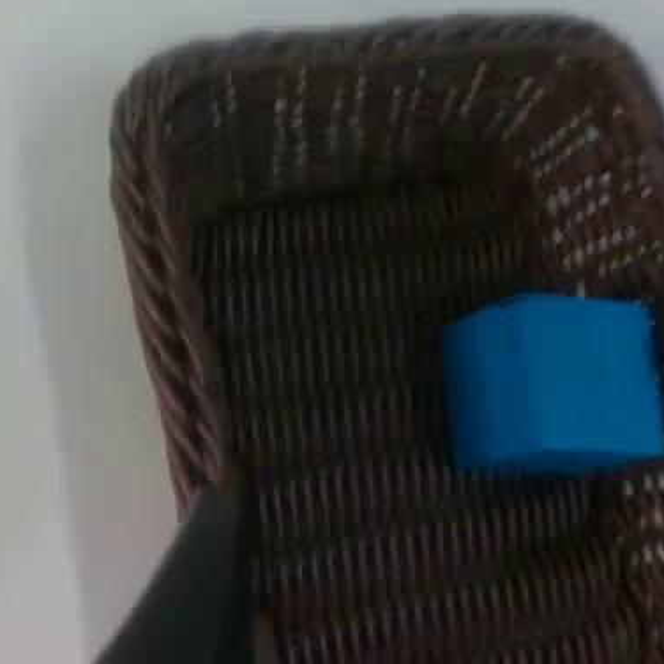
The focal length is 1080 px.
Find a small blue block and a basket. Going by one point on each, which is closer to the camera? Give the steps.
Small blue block: pixel (553, 382), depth ≈ 33.7 cm
Basket: pixel (329, 195), depth ≈ 40.4 cm
Depths: 33.7 < 40.4
Answer: small blue block
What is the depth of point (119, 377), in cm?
37.6
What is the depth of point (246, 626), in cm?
13.5
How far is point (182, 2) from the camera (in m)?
0.427
